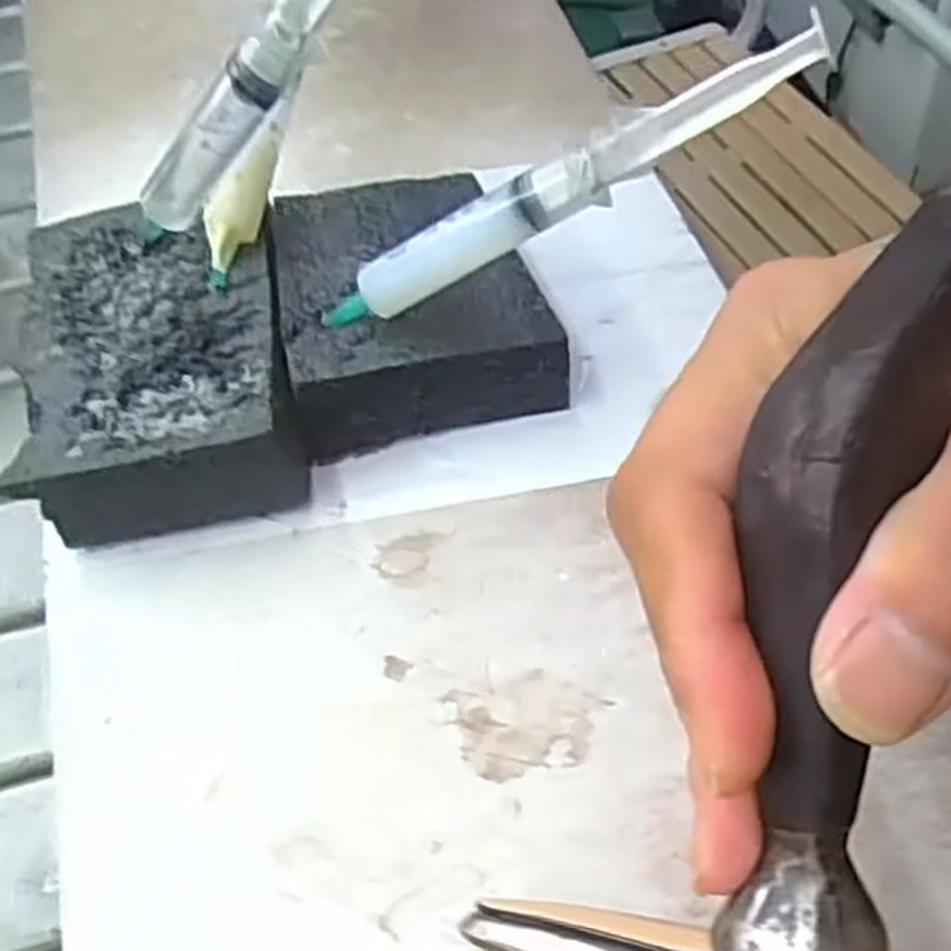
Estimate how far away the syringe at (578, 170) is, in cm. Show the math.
Edge pixels: (326, 324), (823, 33)
Physical size ~ 16.4 cm
Apparent size = sqrt((823 - 326)**2 + (324 - 33)**2) = 576 px
Focal length ~ 990 px
Distance = focal length * physical size / apparent size = 990 * 16.4 / 576 = 28.2 cm
